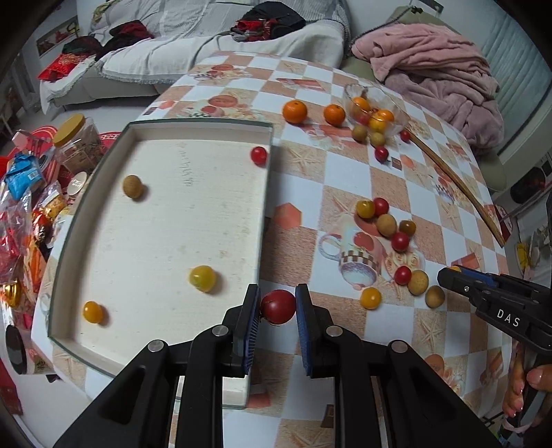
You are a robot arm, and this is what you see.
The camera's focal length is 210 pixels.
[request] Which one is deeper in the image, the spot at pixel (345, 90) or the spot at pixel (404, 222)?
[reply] the spot at pixel (345, 90)
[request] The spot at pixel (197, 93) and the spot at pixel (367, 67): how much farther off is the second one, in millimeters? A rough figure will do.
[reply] 302 millimetres
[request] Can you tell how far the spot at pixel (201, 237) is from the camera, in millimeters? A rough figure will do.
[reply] 196 millimetres
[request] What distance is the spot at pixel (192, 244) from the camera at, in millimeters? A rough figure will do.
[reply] 191 millimetres
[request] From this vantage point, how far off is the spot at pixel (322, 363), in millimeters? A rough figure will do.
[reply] 66 millimetres
